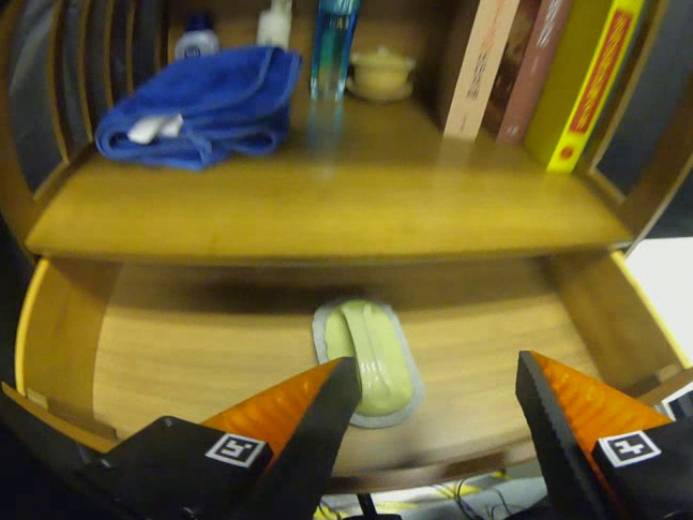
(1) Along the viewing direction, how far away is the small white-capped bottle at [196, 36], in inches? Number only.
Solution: 15.0
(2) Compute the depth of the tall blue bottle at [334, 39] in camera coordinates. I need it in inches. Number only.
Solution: 15.3
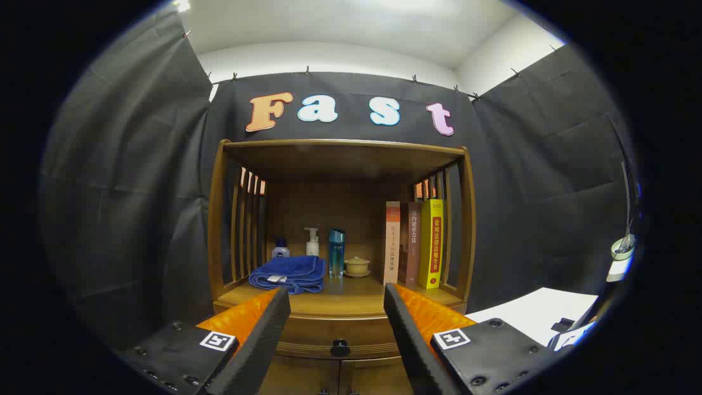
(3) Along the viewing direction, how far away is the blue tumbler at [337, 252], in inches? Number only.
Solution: 28.6
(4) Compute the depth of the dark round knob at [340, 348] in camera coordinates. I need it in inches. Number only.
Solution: 12.4
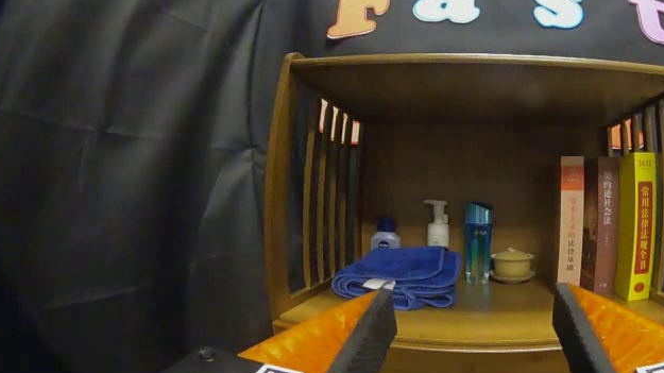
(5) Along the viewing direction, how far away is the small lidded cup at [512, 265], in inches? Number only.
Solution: 25.1
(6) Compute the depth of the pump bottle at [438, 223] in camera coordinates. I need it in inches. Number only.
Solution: 29.5
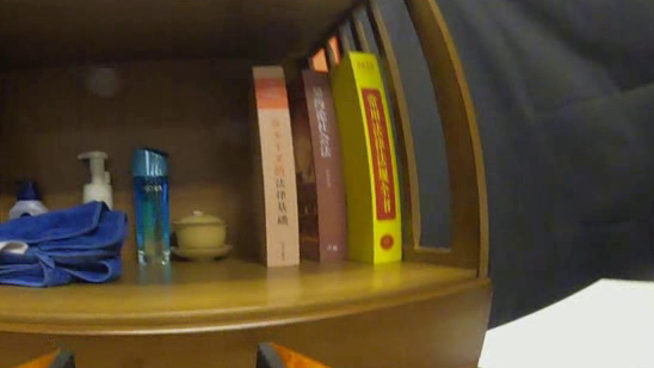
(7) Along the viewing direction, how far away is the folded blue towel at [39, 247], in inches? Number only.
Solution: 12.3
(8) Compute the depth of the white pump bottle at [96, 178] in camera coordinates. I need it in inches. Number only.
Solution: 21.5
